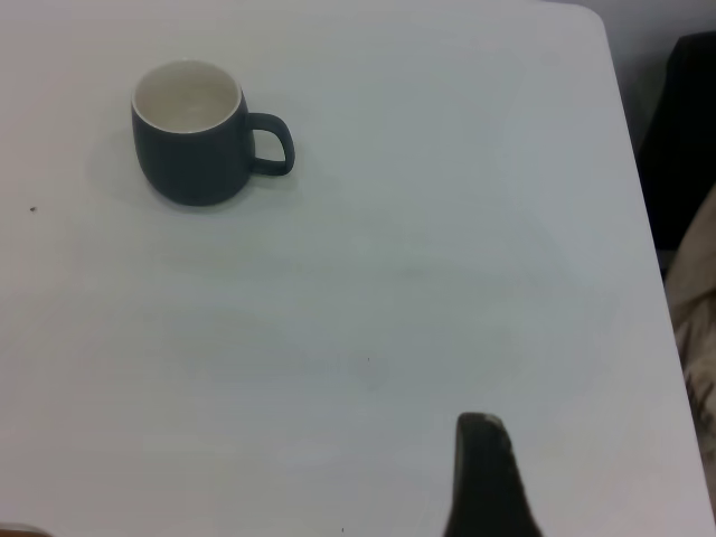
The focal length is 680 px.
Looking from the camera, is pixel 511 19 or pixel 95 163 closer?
pixel 95 163

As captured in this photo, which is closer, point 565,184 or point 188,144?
point 188,144

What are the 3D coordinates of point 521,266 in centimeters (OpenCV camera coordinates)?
(13.5, -0.6, 54.1)

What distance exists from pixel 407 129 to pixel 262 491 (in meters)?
0.33

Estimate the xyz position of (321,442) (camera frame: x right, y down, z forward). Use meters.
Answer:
(-0.021, 0.114, 0.464)

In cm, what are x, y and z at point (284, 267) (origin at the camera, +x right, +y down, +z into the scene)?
(-5.2, -0.5, 52.8)

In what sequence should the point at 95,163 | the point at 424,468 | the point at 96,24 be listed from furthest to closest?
1. the point at 96,24
2. the point at 95,163
3. the point at 424,468

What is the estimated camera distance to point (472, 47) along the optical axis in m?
0.66

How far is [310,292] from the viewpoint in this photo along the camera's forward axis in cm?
51.9

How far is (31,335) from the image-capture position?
490 millimetres

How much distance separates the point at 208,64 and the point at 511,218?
26.9cm

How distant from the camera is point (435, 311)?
51.7 centimetres

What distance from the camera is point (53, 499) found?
17.13 inches

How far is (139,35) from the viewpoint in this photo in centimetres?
63.8

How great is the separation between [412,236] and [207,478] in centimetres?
24.0

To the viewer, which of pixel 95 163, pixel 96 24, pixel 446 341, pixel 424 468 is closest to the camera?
pixel 424 468

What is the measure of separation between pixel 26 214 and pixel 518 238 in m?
0.39

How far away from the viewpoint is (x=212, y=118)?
0.53m

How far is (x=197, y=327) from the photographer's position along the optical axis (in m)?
0.50

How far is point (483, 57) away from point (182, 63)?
0.957ft

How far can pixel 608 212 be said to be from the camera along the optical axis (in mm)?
574

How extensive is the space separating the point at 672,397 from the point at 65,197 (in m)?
0.49
